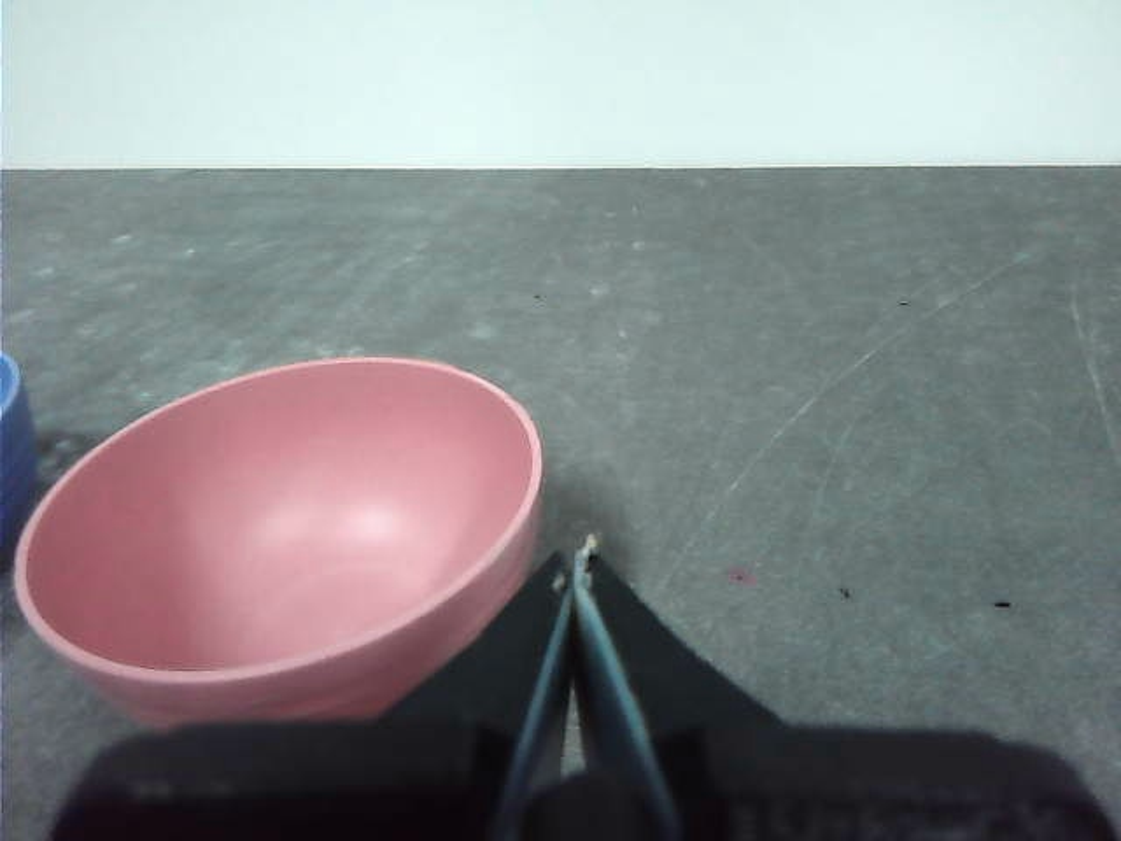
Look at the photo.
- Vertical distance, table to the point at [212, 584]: 1.9 cm
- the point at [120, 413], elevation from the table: 0.0 cm
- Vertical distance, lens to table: 21.6 cm
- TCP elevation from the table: 12.0 cm
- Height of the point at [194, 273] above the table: 0.0 cm
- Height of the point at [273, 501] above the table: 2.8 cm
